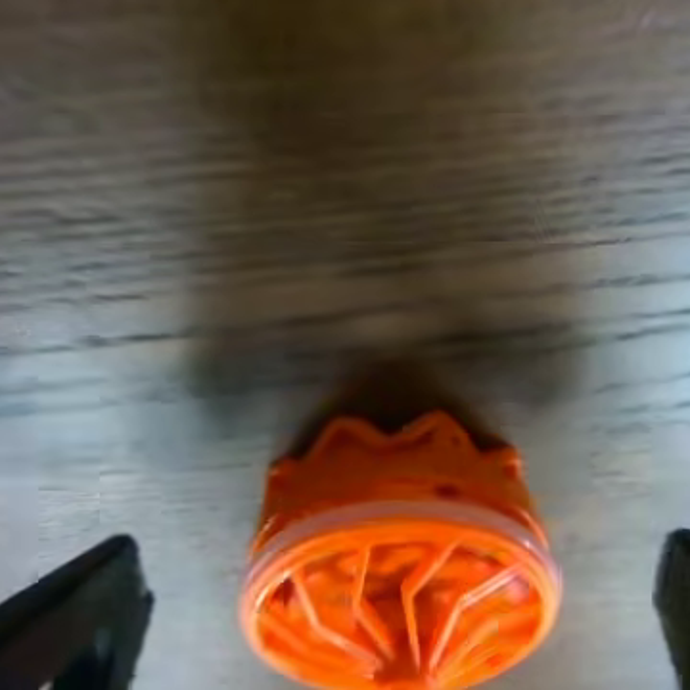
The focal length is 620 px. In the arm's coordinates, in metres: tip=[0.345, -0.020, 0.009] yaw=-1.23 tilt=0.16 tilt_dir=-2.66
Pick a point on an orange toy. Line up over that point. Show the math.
Orange toy: at (397, 572)
Where the gripper would land: (402, 566)
Gap right in the image ~ -0.001 m
Gap up in the image ~ 0.004 m
Image right, in the arm's axes = (cos(yaw), sin(yaw)) = (cos(-1.23), sin(-1.23)) = (0.334, -0.942)
Image up, in the arm's axes = (-sin(yaw), cos(yaw)) = (0.942, 0.334)
Move = gap right * image right + gap up * image up = -0.001 * (0.334, -0.942) + 0.004 * (0.942, 0.334) = (0.003, 0.002) m
Goal = tip + move = (0.345, -0.020) + (0.003, 0.002) = (0.348, -0.018) m
Distance to move = sqrt(0.003**2 + 0.002**2) = 0.004 m
Lined up before moving (within 0.02 m)? 0.004 < 0.02, so yes
